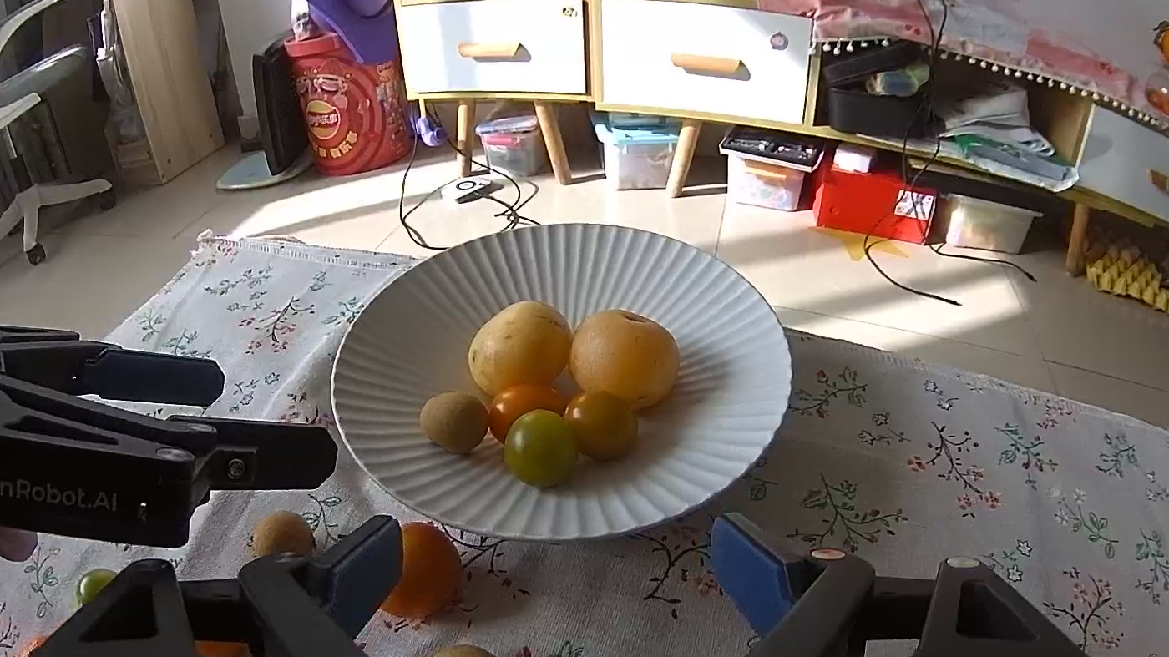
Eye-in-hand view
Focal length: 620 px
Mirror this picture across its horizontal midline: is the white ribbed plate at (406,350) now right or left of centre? left
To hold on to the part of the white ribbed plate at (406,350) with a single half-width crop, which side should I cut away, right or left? right
